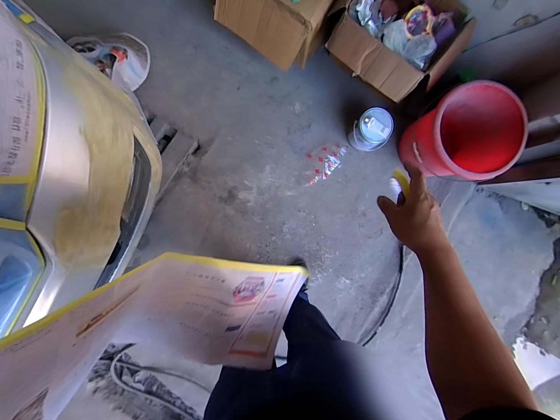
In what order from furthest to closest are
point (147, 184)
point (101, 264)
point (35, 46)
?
point (147, 184), point (101, 264), point (35, 46)

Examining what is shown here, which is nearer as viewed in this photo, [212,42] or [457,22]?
[457,22]

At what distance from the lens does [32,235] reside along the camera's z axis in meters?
0.456

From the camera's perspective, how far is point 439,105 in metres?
0.931

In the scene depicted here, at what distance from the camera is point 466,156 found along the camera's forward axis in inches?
45.88

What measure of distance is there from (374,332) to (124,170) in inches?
51.80

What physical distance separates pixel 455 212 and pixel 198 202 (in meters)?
1.370

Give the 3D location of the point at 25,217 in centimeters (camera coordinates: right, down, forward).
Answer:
(-46.3, 1.3, 43.9)

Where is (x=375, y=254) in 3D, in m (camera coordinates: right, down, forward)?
(0.506, 0.236, 1.282)

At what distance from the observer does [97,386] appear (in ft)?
3.865

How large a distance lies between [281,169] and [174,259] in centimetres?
91.5

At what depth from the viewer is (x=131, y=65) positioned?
106.8 centimetres

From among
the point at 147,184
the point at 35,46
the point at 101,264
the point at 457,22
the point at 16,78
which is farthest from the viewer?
the point at 457,22

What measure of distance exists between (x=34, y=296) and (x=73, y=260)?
8.9cm

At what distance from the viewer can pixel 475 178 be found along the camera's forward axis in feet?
3.097

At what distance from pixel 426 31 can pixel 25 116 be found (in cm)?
121.3

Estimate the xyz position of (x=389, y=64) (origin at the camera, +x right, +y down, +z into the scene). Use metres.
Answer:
(0.424, -0.561, 0.931)

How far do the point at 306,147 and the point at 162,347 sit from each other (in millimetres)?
1240

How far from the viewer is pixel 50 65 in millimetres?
428

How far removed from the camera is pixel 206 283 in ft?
1.445

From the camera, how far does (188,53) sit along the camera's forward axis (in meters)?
1.206

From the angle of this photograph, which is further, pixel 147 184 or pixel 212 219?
pixel 212 219
